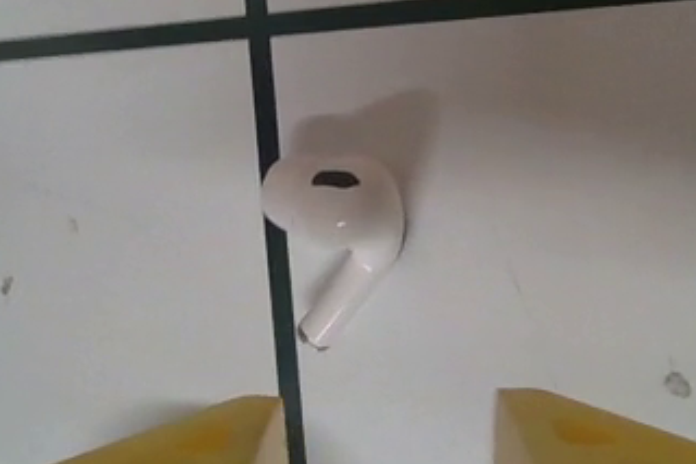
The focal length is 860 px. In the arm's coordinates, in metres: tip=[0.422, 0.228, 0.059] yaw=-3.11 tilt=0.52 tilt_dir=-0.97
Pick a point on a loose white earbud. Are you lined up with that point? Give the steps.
Loose white earbud: at (336, 221)
Going straight down, the gripper lands at: (471, 329)
Gap right in the picture ~ -0.019 m
Gap up in the picture ~ 0.018 m
Picture right, in the arm's axes = (cos(yaw), sin(yaw)) = (cos(-3.11), sin(-3.11)) = (-1.000, -0.032)
Picture up, in the arm's axes = (-sin(yaw), cos(yaw)) = (0.032, -1.000)
Move = gap right * picture right + gap up * picture up = -0.019 * (-1.000, -0.032) + 0.018 * (0.032, -1.000) = (0.020, -0.017) m
Target = tip + move = (0.422, 0.228) + (0.020, -0.017) = (0.442, 0.211) m
Length of the move = sqrt(0.020**2 + (-0.017)**2) = 0.026 m
Lined up (within 0.02 m)? 0.026 >= 0.02, so no
